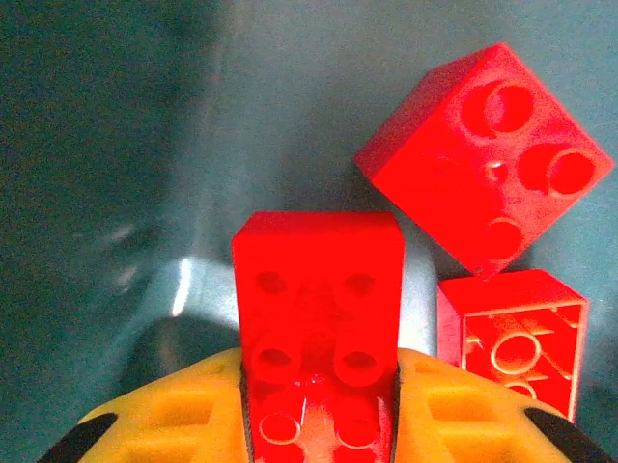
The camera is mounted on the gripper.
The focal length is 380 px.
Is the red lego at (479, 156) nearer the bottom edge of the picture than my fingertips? no
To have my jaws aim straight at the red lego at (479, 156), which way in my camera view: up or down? up
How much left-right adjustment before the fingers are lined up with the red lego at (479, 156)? right: 1.1 inches
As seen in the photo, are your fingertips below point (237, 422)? no
